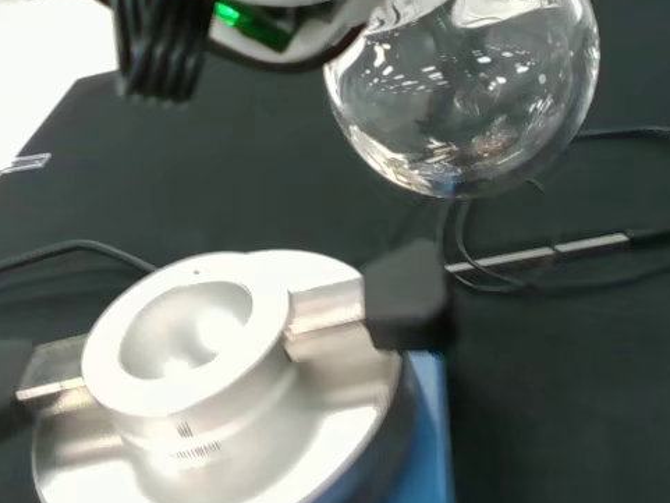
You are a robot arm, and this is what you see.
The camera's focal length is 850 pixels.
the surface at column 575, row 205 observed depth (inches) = 18.6
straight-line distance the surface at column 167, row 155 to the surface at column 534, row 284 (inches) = 13.6
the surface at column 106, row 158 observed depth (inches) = 27.4
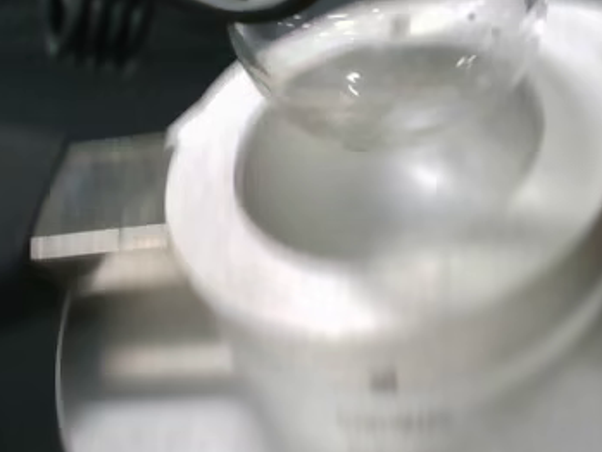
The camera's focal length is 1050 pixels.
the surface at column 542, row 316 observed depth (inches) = 6.1
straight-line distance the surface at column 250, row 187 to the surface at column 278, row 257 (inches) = 0.7
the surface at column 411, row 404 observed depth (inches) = 6.3
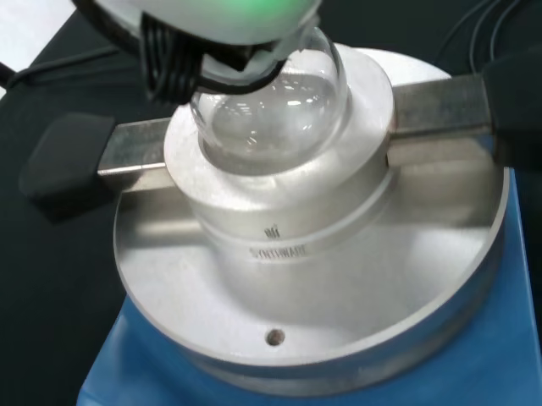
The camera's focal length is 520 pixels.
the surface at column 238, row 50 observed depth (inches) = 4.7
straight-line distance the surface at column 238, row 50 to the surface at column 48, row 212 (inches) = 4.2
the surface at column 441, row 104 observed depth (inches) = 6.2
